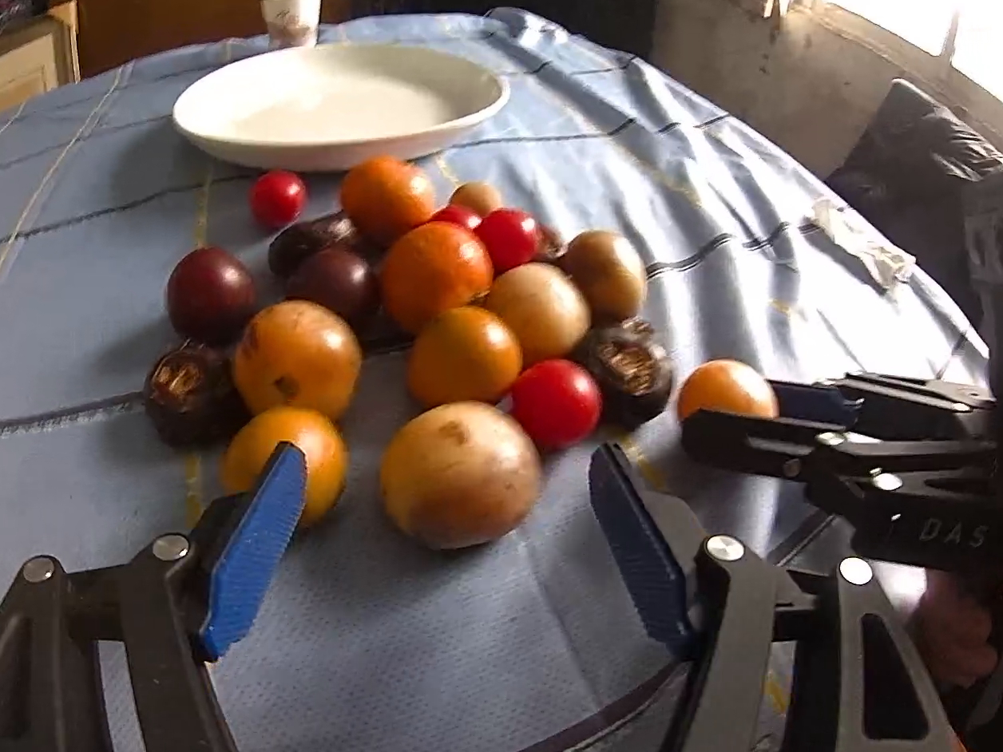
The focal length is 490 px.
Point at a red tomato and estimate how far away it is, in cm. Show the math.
Position in the image: (557, 404)
Edges: (528, 369), (586, 436)
Size in the image = √((586 − 528)² + (436 − 369)²) = 89 px
Real size ≈ 3.1 cm
Distance = focal length × real size ÷ size in the image = 490 × 3.1 ÷ 89 = 17.1 cm
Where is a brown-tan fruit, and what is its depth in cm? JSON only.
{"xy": [460, 469], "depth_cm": 12.8}
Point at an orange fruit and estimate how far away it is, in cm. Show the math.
Position in the image: (464, 357)
Edges: (409, 359), (521, 351)
Size in the image = √((521 − 409)² + (359 − 351)²) = 112 px
Real size ≈ 4.0 cm
Distance = focal length × real size ÷ size in the image = 490 × 4.0 ÷ 112 = 17.5 cm
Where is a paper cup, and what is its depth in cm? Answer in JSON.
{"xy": [291, 11], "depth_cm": 46.0}
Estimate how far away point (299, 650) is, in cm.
11.3
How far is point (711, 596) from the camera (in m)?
0.062
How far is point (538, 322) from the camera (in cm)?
18.8
